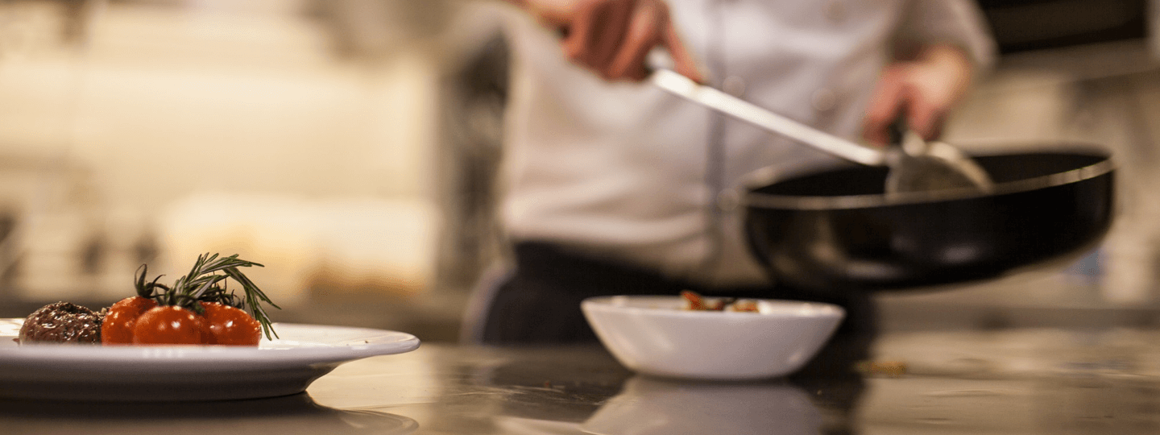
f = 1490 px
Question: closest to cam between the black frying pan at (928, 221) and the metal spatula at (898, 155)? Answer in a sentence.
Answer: The black frying pan is closer.

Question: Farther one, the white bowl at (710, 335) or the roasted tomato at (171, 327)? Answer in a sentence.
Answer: The white bowl is further.

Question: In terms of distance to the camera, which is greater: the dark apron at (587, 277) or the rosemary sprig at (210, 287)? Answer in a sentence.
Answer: The dark apron is more distant.

